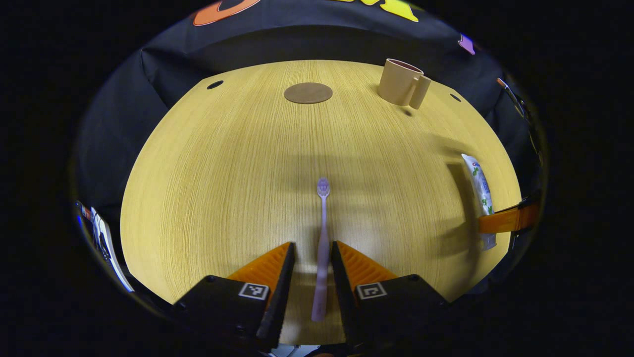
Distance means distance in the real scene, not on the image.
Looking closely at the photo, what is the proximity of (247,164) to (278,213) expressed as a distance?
7.5 centimetres

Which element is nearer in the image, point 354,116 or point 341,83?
point 354,116

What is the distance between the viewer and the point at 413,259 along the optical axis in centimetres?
12.2

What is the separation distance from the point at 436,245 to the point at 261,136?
0.855 feet

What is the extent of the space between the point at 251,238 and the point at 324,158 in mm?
120

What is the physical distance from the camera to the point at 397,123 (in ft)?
0.693

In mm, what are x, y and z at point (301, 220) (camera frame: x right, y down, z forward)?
(-14, 40, 142)

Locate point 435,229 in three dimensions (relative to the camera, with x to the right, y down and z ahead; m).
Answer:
(0.133, 0.060, 0.134)

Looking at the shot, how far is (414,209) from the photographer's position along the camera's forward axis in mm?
146

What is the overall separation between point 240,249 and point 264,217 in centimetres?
4.3

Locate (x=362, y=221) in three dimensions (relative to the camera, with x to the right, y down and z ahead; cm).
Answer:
(4.3, 4.2, 14.1)

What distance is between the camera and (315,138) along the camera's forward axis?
18.8 cm

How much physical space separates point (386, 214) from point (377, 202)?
0.017 m

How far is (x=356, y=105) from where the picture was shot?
0.229m

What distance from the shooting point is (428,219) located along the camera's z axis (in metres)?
0.140

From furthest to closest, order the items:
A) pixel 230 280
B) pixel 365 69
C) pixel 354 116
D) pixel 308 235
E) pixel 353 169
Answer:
pixel 365 69, pixel 354 116, pixel 353 169, pixel 308 235, pixel 230 280

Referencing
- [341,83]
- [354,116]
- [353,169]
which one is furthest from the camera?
[341,83]

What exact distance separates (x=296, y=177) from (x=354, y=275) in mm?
116

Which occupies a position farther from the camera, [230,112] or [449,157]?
[230,112]

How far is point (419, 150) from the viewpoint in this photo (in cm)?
18.6

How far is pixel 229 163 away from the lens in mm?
169

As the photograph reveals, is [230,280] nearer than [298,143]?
Yes

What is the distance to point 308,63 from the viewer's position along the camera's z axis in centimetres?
35.8
